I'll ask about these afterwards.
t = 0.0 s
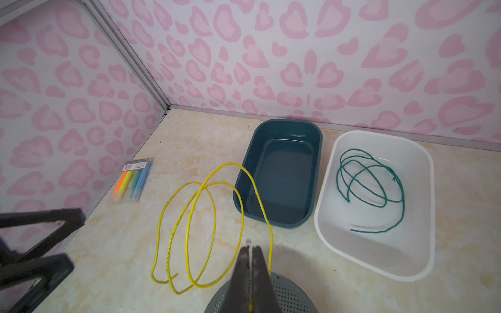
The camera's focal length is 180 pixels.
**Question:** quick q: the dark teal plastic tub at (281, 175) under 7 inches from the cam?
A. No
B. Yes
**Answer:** A

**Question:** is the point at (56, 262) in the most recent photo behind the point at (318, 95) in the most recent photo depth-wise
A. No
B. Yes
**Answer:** A

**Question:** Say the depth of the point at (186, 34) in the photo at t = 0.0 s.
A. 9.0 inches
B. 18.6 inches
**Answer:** B

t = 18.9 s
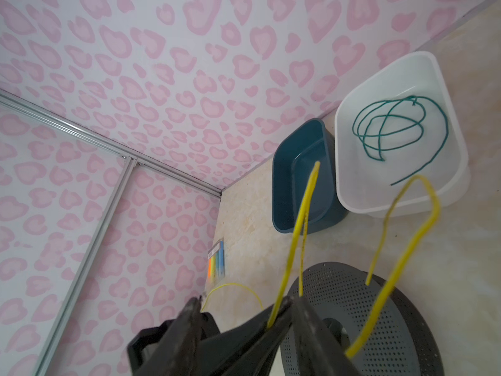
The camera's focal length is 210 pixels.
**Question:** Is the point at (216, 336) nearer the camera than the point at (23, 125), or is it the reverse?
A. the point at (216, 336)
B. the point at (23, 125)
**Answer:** A

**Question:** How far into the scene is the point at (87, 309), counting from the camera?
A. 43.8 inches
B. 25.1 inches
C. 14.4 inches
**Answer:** B

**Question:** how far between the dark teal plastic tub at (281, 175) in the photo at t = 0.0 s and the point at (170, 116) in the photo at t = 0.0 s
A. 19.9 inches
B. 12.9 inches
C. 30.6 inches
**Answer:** A

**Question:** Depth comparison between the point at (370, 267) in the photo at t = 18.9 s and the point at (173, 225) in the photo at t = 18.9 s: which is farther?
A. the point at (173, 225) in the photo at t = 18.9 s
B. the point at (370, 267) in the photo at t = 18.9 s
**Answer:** A

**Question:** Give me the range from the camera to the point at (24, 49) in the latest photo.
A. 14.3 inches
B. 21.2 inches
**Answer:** B

